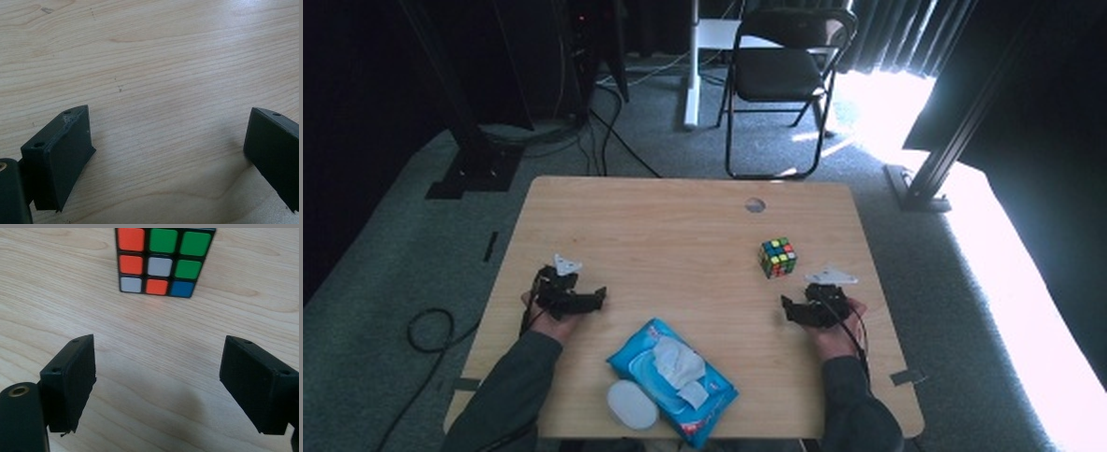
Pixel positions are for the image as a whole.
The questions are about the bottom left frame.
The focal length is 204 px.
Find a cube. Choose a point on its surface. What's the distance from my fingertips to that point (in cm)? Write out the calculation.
Where the fingertips would meet: pixel (154, 351), depth ≈ 11.2 cm
Cube: pixel (164, 260), depth ≈ 12.7 cm
Ahead = object depth - fingertip depth = 12.7 - 11.2 = 1.5 cm
Right of the fingertips ≈ 0.7 cm
Down from the fingertips ≈ -5.6 cm
Total distance = sqrt(ahead^2 + right^2 + down^2) = sqrt(1.5^2 + 0.7^2 + (-5.6)^2) = 5.8 cm
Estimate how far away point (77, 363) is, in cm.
7.5
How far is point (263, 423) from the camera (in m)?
0.070
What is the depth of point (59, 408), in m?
0.067
